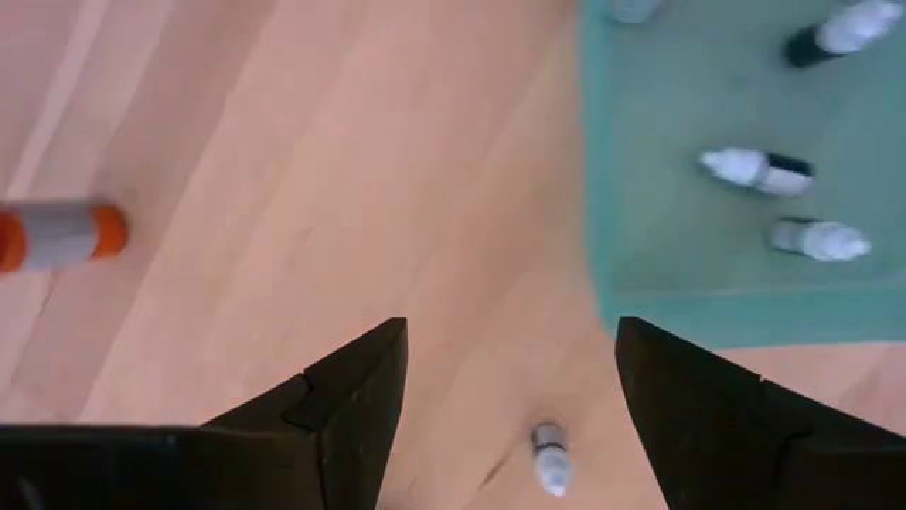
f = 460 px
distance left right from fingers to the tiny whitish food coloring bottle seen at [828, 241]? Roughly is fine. 16 centimeters right
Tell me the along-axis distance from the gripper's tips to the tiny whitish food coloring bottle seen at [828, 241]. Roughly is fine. 11 centimeters
